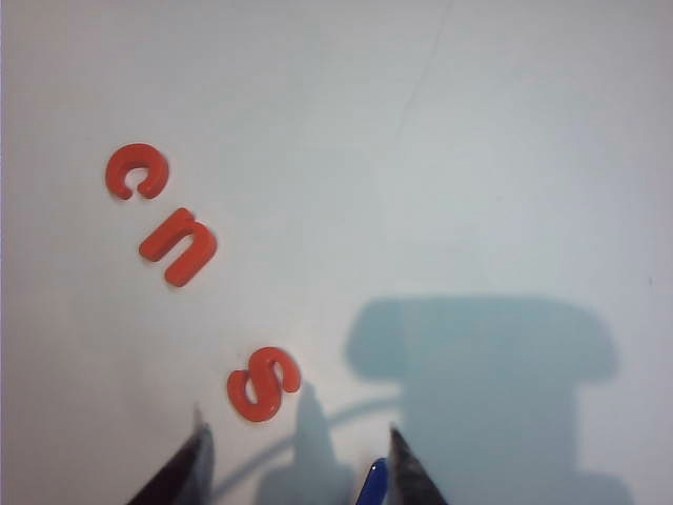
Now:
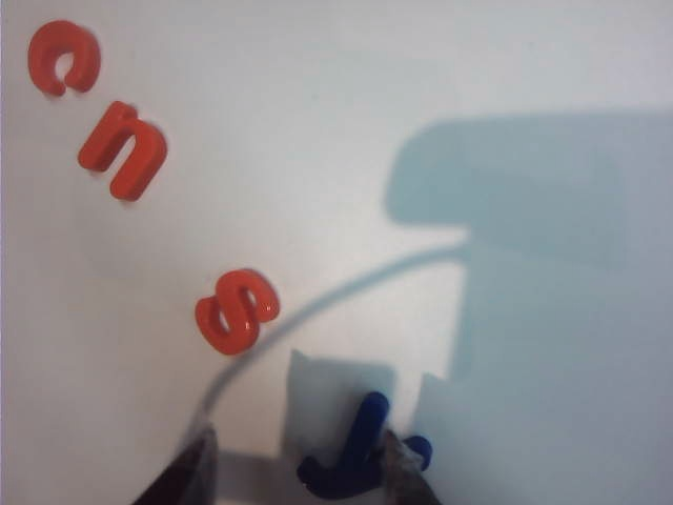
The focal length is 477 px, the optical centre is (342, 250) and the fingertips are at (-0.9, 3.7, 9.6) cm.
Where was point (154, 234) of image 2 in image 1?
[195, 315]
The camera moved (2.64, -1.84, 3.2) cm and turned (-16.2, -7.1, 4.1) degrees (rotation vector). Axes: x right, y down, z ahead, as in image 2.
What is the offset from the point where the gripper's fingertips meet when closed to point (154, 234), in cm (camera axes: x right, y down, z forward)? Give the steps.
In image 1: (195, 315)
Lens distortion: small
Corrected for the turn = (195, 315) rotated by (16.2, 7.1, -4.1) degrees = (258, 187)
Disparity in x = 258 - 154 = 104 px
Pixels from centre = 258 - 342 = -84 px
Depth = (focal length * move right - pixels from centre * move ahead) / disparity = (477 * 2.64 - (-84) * 3.2) / 104 = (1259.28 - (-268.8)) / 104 = 1528.08 / 104 = 14.7 cm
Right of the camera = (x - centre x) * depth / focal length = (154 - 342) * 14.7 / 477 = -5.8 cm
Down from the camera = (y - centre y) * depth / focal length = (234 - 250) * 14.7 / 477 = -0.5 cm
From the fingertips = (right, down, depth) - fingertips = (-5.8, -0.5, 14.7) - (-0.9, 3.7, 9.6) = (-4.9, -4.2, 5.1) cm
Between the fingers? no
